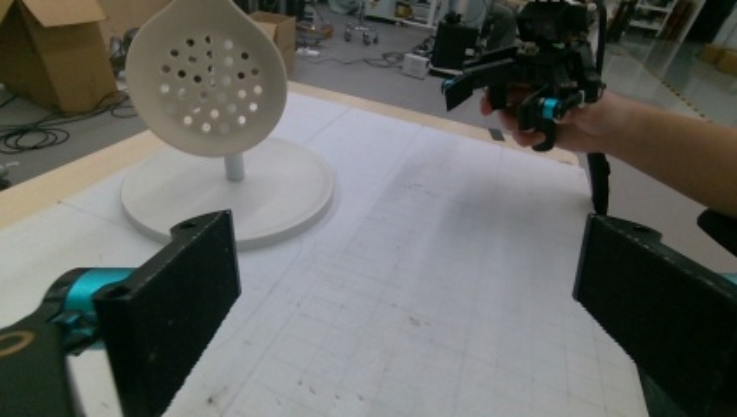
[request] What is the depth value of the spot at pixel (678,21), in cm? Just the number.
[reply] 406.2
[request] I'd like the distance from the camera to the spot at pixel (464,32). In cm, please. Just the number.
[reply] 299.2
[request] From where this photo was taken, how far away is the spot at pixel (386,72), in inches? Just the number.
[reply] 118.9
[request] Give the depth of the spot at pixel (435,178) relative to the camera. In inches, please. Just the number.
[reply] 18.6
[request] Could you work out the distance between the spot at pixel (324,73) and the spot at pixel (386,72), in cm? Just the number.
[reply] 54.6
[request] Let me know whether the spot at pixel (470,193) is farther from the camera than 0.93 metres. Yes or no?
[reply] no
